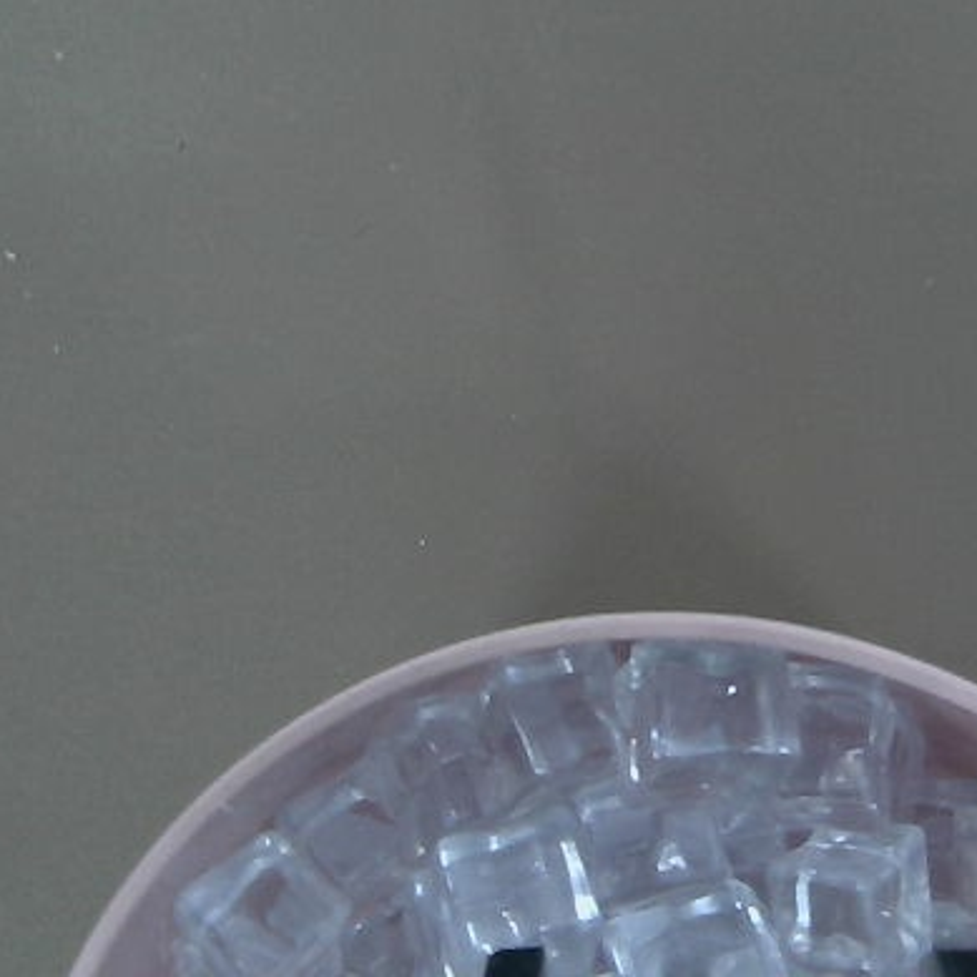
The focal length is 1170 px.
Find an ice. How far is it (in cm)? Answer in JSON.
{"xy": [262, 915], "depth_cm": 18.6}
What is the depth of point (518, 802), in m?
0.193
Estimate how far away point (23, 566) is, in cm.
27.7
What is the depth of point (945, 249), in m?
0.259
